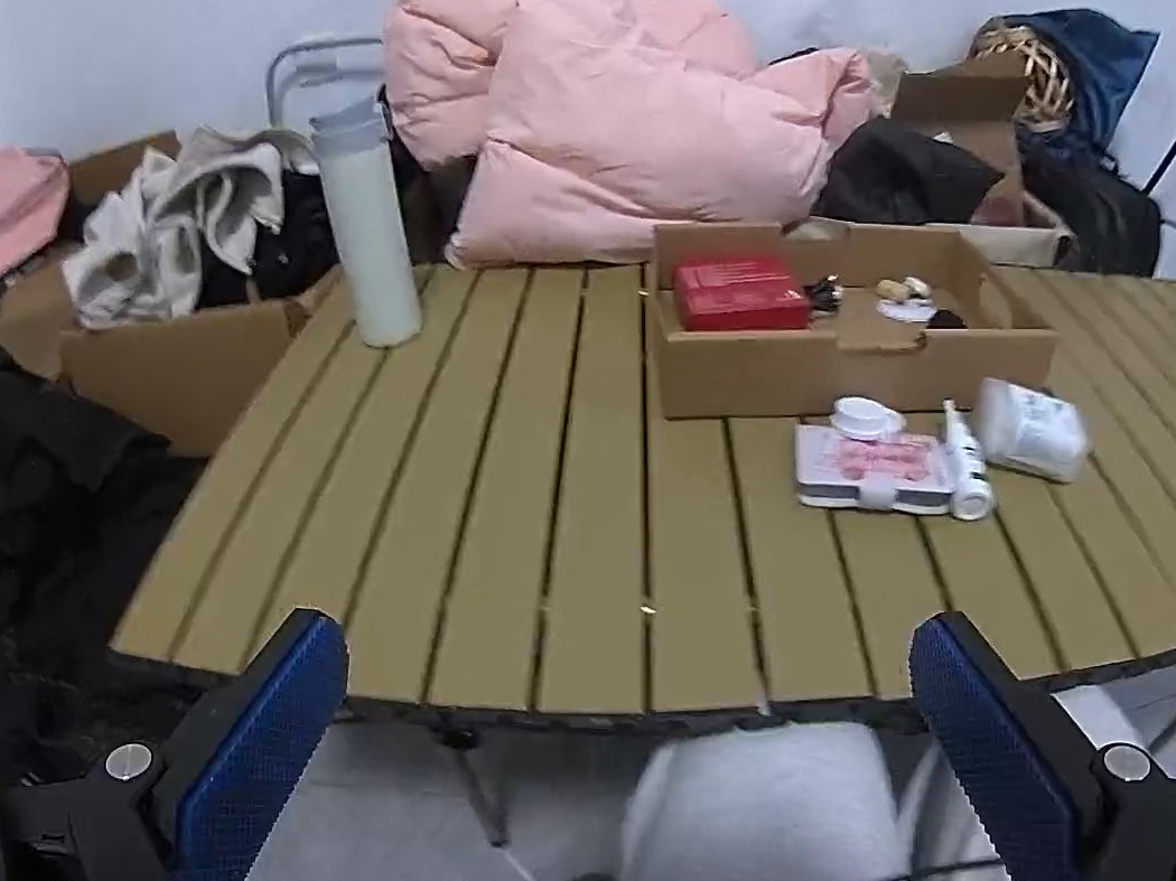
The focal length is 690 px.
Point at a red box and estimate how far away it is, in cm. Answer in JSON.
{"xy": [720, 294], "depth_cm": 56.2}
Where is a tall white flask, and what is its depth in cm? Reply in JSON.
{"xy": [347, 138], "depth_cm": 48.1}
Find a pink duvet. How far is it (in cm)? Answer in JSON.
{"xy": [615, 113], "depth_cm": 62.2}
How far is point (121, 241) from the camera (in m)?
0.64
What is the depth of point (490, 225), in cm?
67.0
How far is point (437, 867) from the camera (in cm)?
64.6
